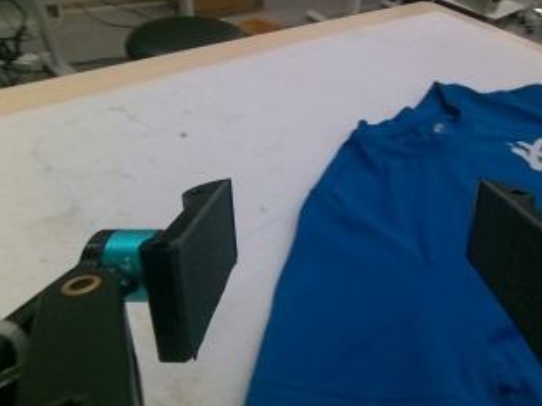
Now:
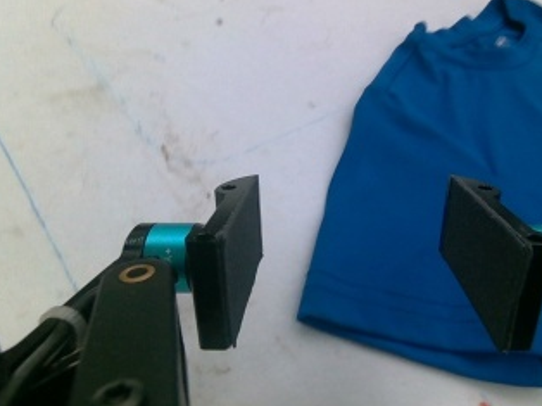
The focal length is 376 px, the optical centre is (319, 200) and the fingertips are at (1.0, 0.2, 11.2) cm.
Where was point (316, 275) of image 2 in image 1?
[260, 383]
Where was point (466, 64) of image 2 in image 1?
[406, 154]
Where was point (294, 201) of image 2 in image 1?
[241, 307]
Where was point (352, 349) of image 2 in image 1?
out of view
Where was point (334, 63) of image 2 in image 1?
[284, 165]
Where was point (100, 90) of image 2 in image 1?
[73, 214]
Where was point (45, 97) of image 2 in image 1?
[23, 226]
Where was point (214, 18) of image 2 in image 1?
[179, 131]
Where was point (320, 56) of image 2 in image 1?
[272, 159]
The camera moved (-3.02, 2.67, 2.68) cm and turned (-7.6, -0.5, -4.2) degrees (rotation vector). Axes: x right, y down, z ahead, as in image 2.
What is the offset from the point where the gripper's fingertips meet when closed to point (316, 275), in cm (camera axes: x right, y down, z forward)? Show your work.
In image 1: (260, 383)
Lens distortion: small
Corrected for the turn = (260, 383) rotated by (7.6, 0.5, 4.2) degrees = (256, 320)
Parallax in x = 256 - 316 = -60 px
Pixels from centre = 256 - 319 = -63 px
Depth = (focal length * move right - pixels from centre * move ahead) / parallax = (376 * (-3.02) - (-63) * 2.68) / (-60) = (-1135.52 - (-168.84)) / (-60) = -966.68 / (-60) = 16.1 cm
Right of the camera = (x - centre x) * depth / focal length = (316 - 319) * 16.1 / 376 = -0.1 cm
Down from the camera = (y - centre y) * depth / focal length = (275 - 200) * 16.1 / 376 = 3.2 cm
Offset = (right, down, depth) - fingertips = (-0.1, 3.2, 16.1) - (1.0, 0.2, 11.2) = (-1.1, 3.0, 4.9) cm
Is that point where the fingertips would close? no
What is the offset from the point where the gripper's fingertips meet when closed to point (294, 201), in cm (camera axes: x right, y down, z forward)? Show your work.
In image 1: (241, 307)
Lens distortion: small
Corrected for the turn = (241, 307) rotated by (7.6, 0.5, 4.2) degrees = (241, 249)
Parallax in x = 241 - 294 = -53 px
Pixels from centre = 241 - 319 = -78 px
Depth = (focal length * move right - pixels from centre * move ahead) / parallax = (376 * (-3.02) - (-78) * 2.68) / (-53) = (-1135.52 - (-209.04)) / (-53) = -926.48 / (-53) = 17.5 cm
Right of the camera = (x - centre x) * depth / focal length = (294 - 319) * 17.5 / 376 = -1.2 cm
Down from the camera = (y - centre y) * depth / focal length = (201 - 200) * 17.5 / 376 = 0.0 cm
Offset = (right, down, depth) - fingertips = (-1.2, 0.0, 17.5) - (1.0, 0.2, 11.2) = (-2.2, -0.2, 6.3) cm
Is that point where the fingertips would close? no
